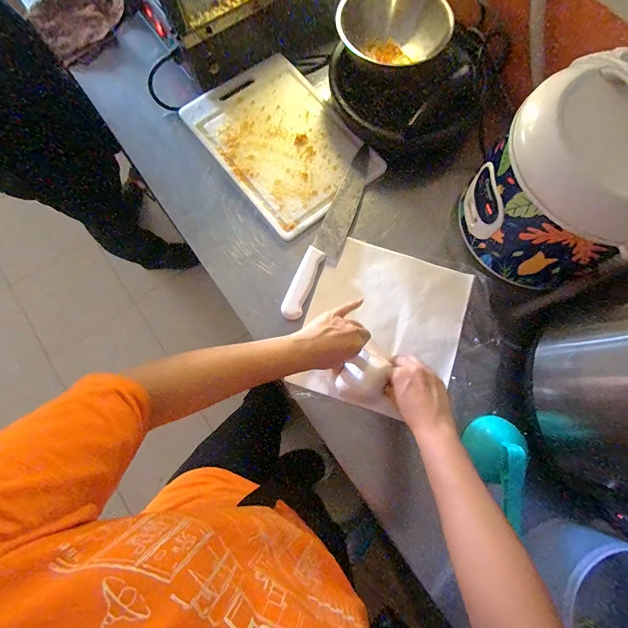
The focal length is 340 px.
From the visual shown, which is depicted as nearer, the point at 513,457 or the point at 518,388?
the point at 513,457

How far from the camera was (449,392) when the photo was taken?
540 mm

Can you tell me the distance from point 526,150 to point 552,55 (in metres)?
0.26

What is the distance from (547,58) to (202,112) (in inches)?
23.40

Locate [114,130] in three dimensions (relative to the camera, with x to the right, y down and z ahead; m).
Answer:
(-0.381, -0.350, 0.647)

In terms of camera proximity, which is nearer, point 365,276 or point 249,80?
point 365,276

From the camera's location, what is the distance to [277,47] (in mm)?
669

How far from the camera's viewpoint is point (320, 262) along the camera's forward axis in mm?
585

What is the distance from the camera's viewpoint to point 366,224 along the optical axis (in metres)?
0.62

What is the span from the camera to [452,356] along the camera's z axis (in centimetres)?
54.7

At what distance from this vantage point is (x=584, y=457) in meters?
0.46

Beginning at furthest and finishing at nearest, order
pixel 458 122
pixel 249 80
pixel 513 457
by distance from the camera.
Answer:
pixel 249 80, pixel 458 122, pixel 513 457

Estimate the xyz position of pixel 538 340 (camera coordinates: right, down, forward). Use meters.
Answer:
(0.339, 0.039, 0.512)

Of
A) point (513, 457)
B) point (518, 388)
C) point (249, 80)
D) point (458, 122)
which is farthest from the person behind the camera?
point (249, 80)

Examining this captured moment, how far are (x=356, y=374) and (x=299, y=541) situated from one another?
23.5 centimetres

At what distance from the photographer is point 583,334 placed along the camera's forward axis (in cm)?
46.4

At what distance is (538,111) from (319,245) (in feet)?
1.14

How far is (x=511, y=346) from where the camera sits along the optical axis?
1.760 ft

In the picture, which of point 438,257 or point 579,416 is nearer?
point 579,416

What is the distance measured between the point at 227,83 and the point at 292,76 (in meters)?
0.13

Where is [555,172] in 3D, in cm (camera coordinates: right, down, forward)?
(29.1, -17.1, 40.9)

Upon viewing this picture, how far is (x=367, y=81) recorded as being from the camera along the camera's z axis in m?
0.60

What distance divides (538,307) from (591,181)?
0.615 ft
